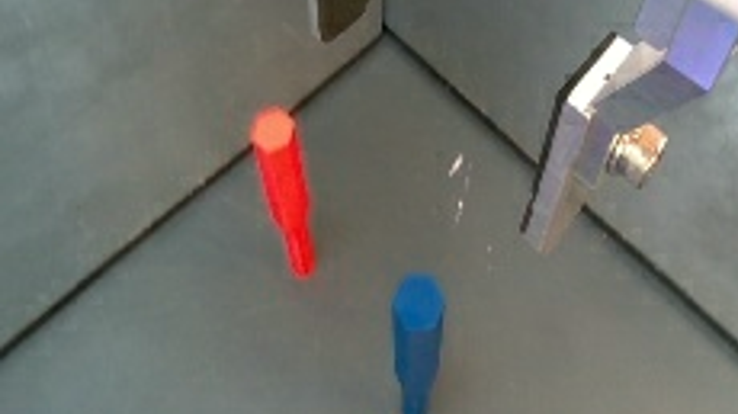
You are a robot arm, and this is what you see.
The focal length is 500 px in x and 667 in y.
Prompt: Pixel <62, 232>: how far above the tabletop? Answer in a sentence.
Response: Measured up from the tabletop, pixel <62, 232> is at 2.7 cm.

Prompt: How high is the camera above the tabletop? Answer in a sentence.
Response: The lens's height over the tabletop is 28.9 cm.

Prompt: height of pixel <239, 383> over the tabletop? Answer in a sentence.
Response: Measured up from the tabletop, pixel <239, 383> is at 0.0 cm.

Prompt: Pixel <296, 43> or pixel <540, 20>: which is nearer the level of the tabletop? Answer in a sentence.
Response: Of pixel <296, 43> and pixel <540, 20>, pixel <296, 43> is lower.

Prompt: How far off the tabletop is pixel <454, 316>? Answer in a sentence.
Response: Pixel <454, 316> is 0.0 cm above the tabletop.

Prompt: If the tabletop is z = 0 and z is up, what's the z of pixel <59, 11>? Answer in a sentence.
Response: Pixel <59, 11> is 9.5 cm above the tabletop.

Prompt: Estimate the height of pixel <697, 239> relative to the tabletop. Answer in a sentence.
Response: Measured up from the tabletop, pixel <697, 239> is at 2.6 cm.

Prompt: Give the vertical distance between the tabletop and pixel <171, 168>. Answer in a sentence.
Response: Relative to the tabletop, the height of pixel <171, 168> is 2.0 cm.

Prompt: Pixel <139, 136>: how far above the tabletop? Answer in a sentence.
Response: Pixel <139, 136> is 3.9 cm above the tabletop.

